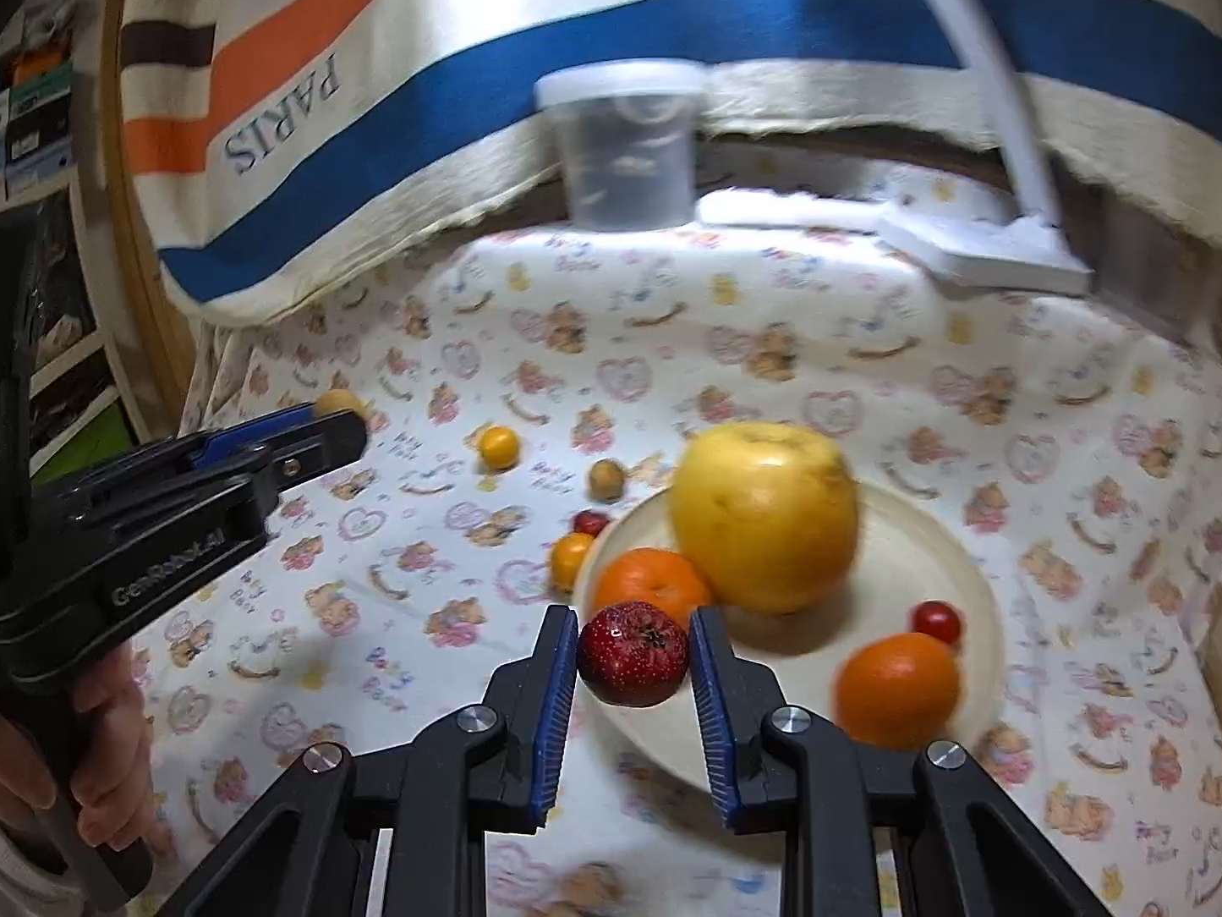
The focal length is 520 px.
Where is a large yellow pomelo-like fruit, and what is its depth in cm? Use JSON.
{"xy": [761, 497], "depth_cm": 19.6}
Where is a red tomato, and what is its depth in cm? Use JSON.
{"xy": [935, 616], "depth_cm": 20.2}
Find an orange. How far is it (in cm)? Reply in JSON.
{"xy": [897, 689], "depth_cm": 15.1}
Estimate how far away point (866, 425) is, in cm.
28.4
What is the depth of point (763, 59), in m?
0.215
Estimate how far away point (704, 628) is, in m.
0.109
